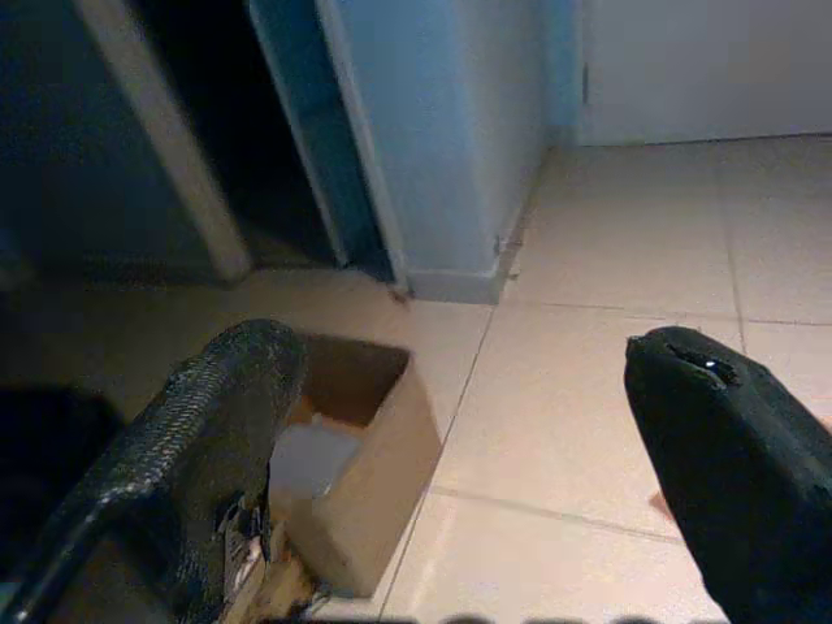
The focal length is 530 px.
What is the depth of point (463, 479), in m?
0.95
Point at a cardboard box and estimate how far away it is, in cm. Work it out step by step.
Pixel: (394, 464)
Opposite edges: (352, 594), (378, 345)
Size in the image = √((378 − 352)² + (594 − 345)²) = 250 px
Actual size ≈ 39.1 cm
Distance from the camera = focal length × actual size ÷ size in the image = 530 × 39.1 ÷ 250 = 82.9 cm
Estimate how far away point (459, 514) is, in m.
0.90
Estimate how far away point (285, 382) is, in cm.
9.3
